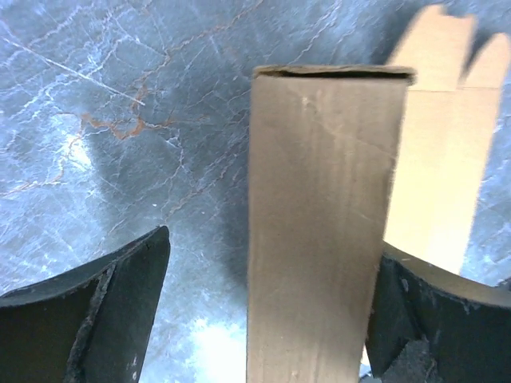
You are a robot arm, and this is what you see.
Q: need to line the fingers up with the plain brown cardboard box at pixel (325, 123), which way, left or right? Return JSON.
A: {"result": "right"}
